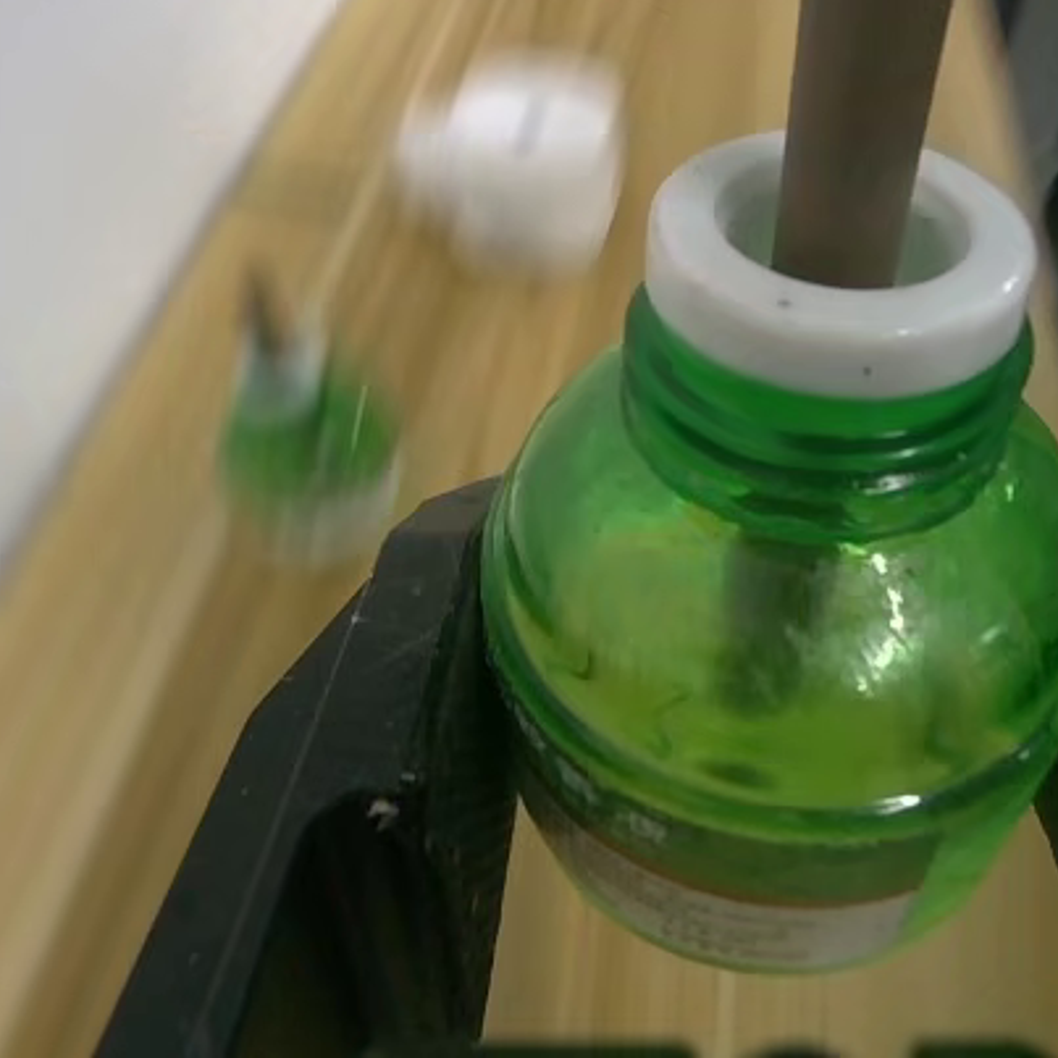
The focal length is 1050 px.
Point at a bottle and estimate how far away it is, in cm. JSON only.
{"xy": [791, 586], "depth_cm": 6.2}
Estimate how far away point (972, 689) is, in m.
0.064
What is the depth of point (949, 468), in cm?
6.2
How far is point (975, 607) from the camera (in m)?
0.065
